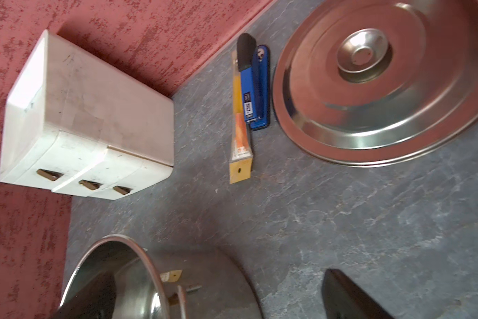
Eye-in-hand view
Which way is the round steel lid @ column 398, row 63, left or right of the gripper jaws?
Right.
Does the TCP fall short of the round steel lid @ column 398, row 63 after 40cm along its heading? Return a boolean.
False
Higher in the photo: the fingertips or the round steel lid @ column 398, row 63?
The round steel lid @ column 398, row 63.
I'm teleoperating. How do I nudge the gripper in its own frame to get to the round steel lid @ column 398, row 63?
Right by 21.5cm, up by 5.2cm, forward by 23.0cm.
